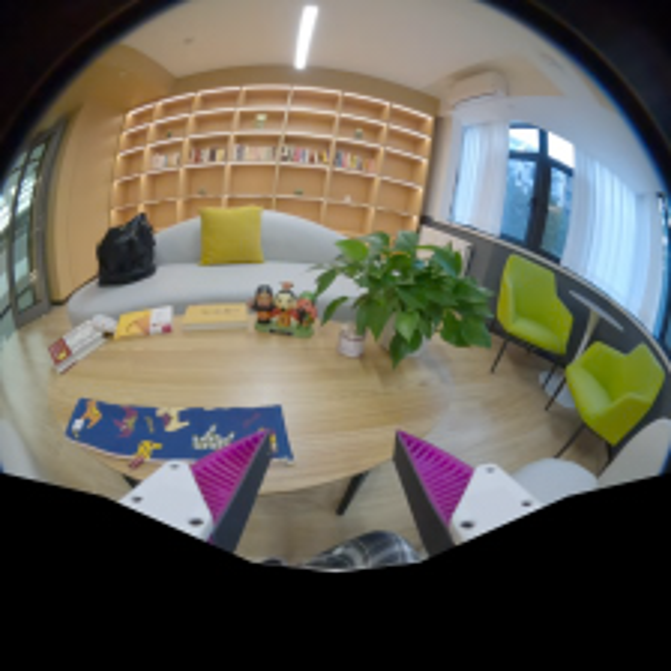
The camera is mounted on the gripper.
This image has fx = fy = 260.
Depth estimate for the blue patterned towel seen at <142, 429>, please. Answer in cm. Around 36.1 cm.
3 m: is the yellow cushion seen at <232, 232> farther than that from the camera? No
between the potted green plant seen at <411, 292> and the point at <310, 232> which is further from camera The point at <310, 232> is further away.
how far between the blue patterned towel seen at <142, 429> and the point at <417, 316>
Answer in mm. I'd say 574 mm.
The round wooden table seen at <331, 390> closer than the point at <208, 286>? Yes
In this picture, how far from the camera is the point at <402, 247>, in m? Looks like 0.616 m.
